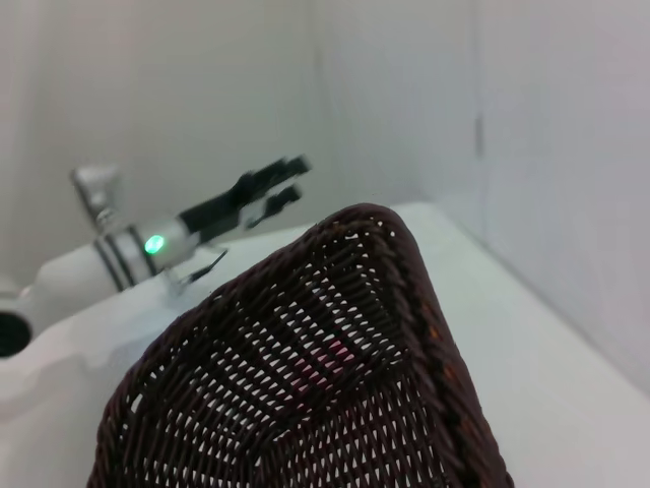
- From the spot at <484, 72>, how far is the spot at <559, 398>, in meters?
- About 0.338m, straight-line.
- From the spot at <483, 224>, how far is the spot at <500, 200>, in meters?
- About 0.061m, straight-line.
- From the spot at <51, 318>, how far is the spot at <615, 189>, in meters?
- About 0.469m, straight-line.
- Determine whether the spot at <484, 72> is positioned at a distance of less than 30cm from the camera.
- No
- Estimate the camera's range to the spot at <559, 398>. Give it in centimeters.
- Roughly 53.0cm from the viewpoint.
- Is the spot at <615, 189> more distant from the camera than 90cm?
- No
